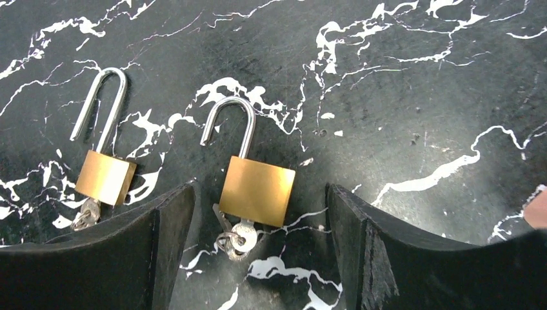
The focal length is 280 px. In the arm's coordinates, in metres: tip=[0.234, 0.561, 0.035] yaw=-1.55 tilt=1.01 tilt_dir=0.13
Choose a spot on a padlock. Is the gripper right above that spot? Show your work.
Padlock: pixel (107, 172)
Where the gripper would land: (259, 191)
Error right in the image ≈ -0.090 m
Error up in the image ≈ 0.011 m
Image right, in the arm's axes = (cos(yaw), sin(yaw)) = (cos(-1.55), sin(-1.55)) = (0.021, -1.000)
Image up, in the arm's axes = (-sin(yaw), cos(yaw)) = (1.000, 0.021)
Move = error right * image right + error up * image up = -0.090 * (0.021, -1.000) + 0.011 * (1.000, 0.021) = (0.009, 0.090) m
Goal = tip + move = (0.234, 0.561) + (0.009, 0.090) = (0.243, 0.651) m
Length of the move = sqrt(0.009^2 + 0.090^2) = 0.090 m
Lined up (within 0.02 m)? 0.090 >= 0.02, so no
